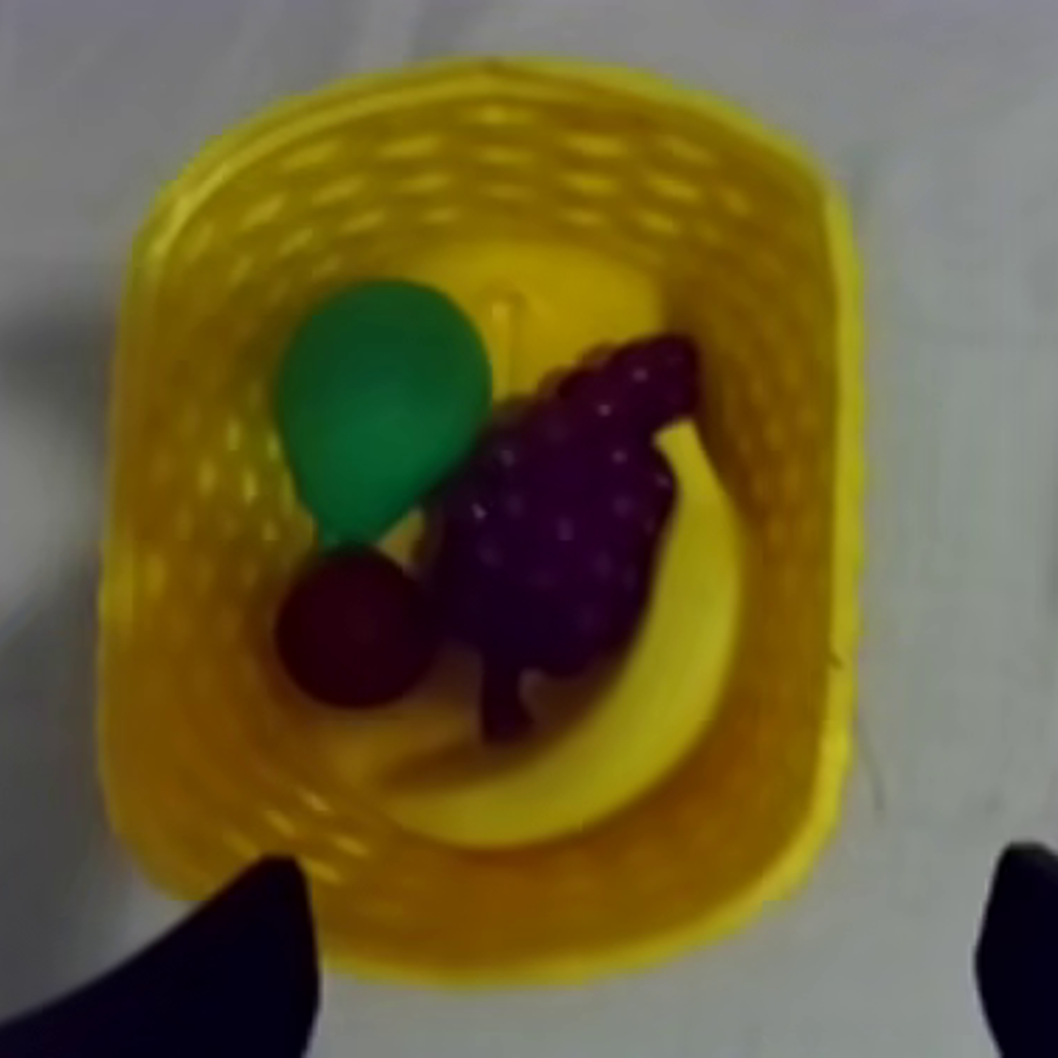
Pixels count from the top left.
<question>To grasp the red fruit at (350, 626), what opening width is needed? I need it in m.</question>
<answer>0.049</answer>
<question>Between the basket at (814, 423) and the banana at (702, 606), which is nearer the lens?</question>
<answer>basket</answer>
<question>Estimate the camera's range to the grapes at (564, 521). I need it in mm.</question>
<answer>317</answer>
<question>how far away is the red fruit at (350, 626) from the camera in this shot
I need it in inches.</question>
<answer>12.6</answer>
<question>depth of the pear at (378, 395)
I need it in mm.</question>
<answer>304</answer>
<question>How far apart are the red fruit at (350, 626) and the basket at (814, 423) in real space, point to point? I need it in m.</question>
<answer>0.150</answer>
